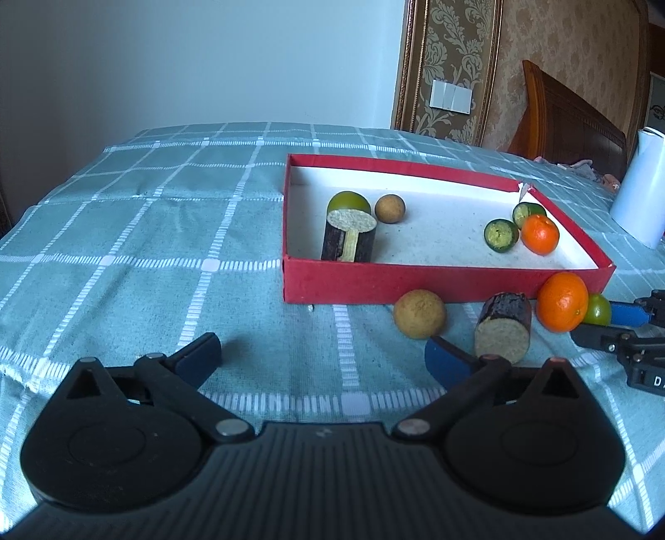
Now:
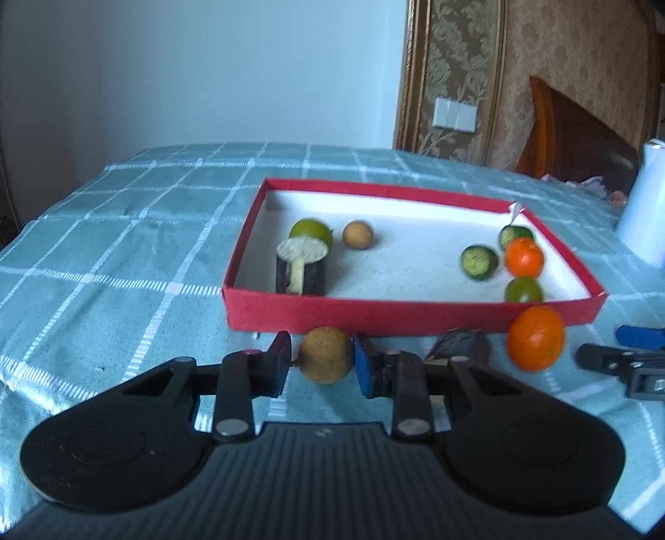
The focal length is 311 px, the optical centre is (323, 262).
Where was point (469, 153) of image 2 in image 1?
[464, 135]
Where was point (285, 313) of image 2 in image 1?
[345, 283]
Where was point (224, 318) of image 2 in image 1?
[277, 292]
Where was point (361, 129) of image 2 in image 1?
[359, 110]
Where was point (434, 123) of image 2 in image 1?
[431, 104]
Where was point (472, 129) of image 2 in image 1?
[467, 111]
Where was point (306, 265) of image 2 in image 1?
[360, 234]
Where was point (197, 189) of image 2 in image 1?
[210, 167]
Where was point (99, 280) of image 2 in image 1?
[122, 261]
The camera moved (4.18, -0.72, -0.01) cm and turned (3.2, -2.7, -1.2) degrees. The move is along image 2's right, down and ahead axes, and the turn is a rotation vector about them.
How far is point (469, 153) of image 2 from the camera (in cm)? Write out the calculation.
Same point in image 1: (464, 135)
Lens distortion: too large to triangulate
Depth ≈ 91.0 cm
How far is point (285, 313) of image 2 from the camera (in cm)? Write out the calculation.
Same point in image 1: (345, 283)
Lens distortion: small
With the camera's turn undone = (345, 283) rotated by (-3.2, 2.7, 1.2) degrees = (359, 301)
Shift in x = 359 - 285 = 74 px
Pixels from centre = 359 - 323 = 36 px
Depth = (focal length * move right - pixels from centre * move ahead) / shift = (311 * 4.18 - 36 * (-0.01)) / 74 = (1299.98 - (-0.36)) / 74 = 1300.34 / 74 = 17.6 cm
